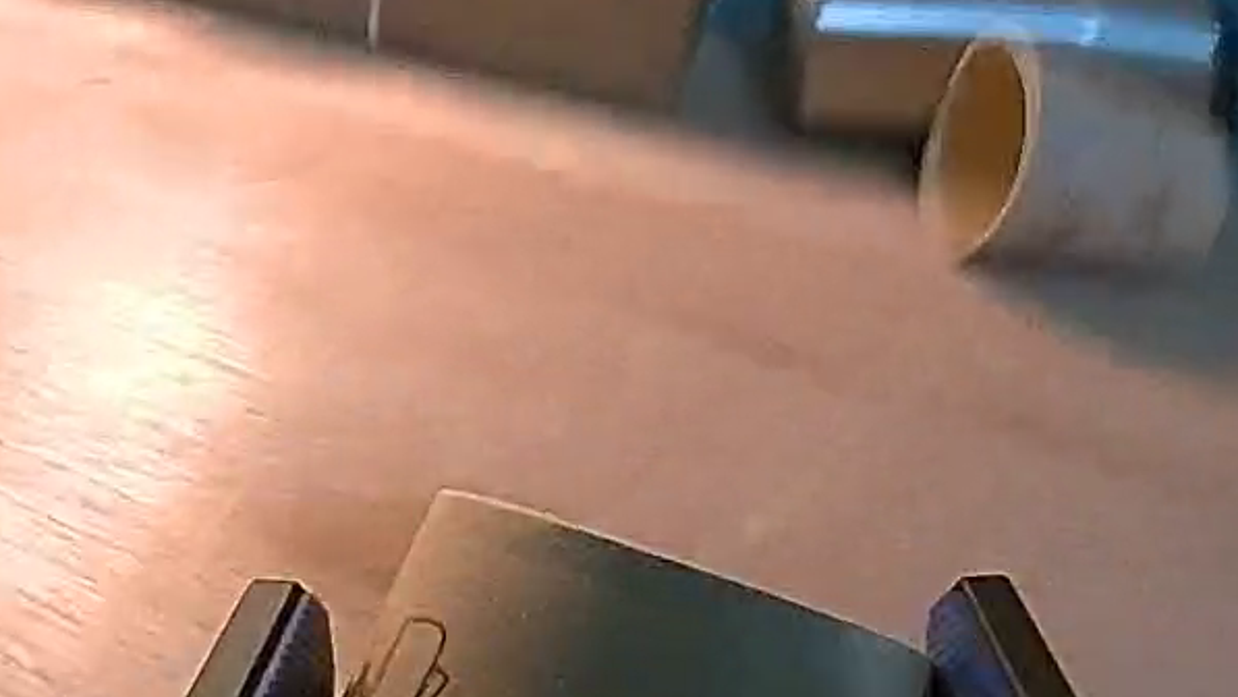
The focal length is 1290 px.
Q1. If the wrist turned the camera away from the beige paper cup at [1054, 158], would it be turning left or right?
A1. Left

Q2. If this photo were rotated 180 degrees, would the beige paper cup at [1054, 158] end up right of centre?
A2. No

